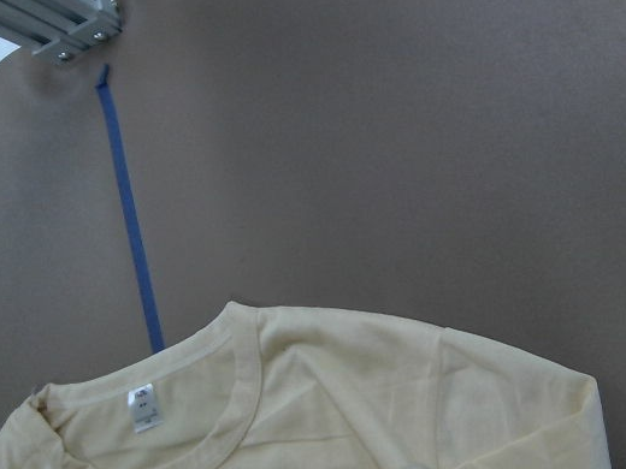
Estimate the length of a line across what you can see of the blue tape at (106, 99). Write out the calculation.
Real span ~ 20.1 cm
Edge pixels: (101, 72), (157, 351)
Span in the image = sqrt((157 - 101)**2 + (351 - 72)**2) = 285 px
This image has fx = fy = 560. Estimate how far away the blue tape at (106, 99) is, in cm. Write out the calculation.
Depth = focal length * real span / span in the image = 560 * 20.1 / 285 = 39.5 cm
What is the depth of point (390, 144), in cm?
32.5
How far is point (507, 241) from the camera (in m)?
0.30
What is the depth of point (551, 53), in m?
0.30
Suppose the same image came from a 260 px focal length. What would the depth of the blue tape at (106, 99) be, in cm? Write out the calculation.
Depth = focal length * real span / span in the image = 260 * 20.1 / 285 = 18.3 cm
